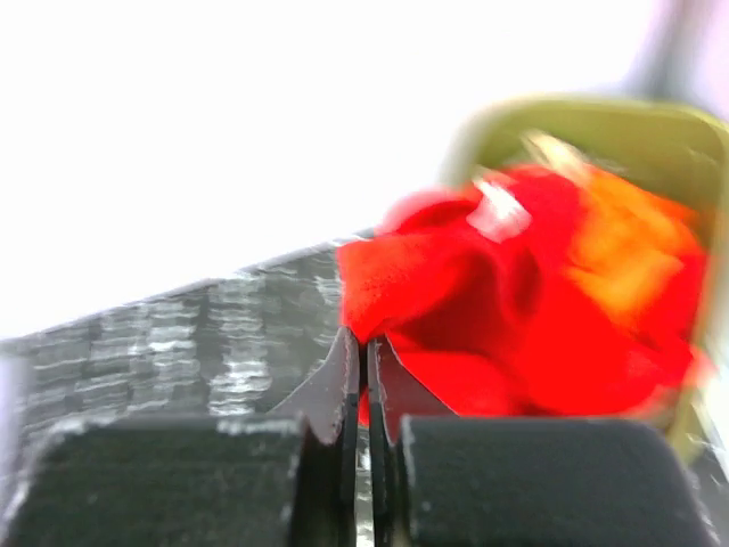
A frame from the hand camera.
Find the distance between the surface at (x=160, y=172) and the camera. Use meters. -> 0.538 m
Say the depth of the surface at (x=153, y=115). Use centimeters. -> 45.9 cm
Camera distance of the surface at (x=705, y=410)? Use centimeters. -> 48.7 cm
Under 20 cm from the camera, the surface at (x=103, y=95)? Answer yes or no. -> No
